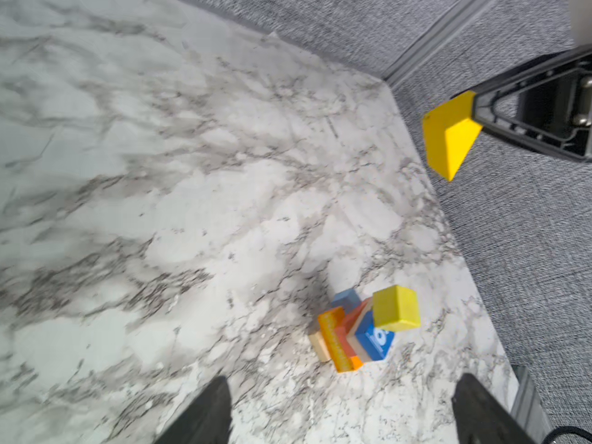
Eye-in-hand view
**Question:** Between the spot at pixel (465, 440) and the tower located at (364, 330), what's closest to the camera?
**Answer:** spot at pixel (465, 440)

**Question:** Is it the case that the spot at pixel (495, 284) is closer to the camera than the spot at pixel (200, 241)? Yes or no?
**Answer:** No

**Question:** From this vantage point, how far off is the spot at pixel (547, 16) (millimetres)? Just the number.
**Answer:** 523

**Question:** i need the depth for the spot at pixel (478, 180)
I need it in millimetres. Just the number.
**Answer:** 654

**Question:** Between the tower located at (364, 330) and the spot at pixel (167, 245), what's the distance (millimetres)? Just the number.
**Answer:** 183

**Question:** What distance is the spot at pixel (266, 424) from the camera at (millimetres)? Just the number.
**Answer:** 273

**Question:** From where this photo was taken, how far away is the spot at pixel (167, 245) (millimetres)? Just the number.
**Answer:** 282

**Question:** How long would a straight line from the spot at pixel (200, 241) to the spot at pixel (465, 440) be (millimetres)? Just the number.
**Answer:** 260

